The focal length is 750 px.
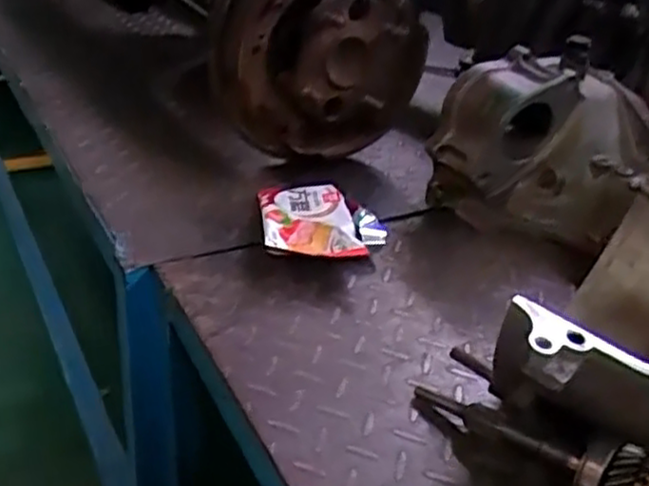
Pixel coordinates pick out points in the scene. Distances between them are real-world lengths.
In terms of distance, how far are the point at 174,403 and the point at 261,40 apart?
0.358 metres

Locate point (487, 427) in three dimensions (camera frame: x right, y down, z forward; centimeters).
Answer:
(11.2, 12.7, 51.3)

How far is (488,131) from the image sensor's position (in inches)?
28.33

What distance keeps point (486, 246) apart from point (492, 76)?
16.6 centimetres

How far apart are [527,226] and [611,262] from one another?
0.122 metres

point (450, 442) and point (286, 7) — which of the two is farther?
point (286, 7)

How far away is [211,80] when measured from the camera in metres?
0.810

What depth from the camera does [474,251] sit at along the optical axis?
730 millimetres

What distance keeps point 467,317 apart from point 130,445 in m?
0.332

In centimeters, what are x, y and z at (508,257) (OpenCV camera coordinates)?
(17.6, 1.4, 71.6)

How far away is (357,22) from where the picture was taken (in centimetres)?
76.0

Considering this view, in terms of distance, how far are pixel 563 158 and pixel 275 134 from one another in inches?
12.10

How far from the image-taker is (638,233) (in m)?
0.623

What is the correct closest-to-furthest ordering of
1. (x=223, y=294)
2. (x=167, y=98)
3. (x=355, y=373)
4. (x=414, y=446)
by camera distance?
(x=414, y=446), (x=355, y=373), (x=223, y=294), (x=167, y=98)

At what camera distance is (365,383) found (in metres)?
0.543

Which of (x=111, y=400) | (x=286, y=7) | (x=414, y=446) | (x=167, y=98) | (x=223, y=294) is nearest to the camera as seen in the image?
(x=414, y=446)

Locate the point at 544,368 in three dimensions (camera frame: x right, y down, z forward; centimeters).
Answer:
(11.8, 6.8, 40.3)

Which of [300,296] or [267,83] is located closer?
[300,296]

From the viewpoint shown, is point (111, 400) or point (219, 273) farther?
point (111, 400)

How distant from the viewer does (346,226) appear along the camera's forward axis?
70.2 cm

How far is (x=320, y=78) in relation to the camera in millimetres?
770

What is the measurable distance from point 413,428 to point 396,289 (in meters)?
0.170

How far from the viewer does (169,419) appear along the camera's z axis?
0.687 m
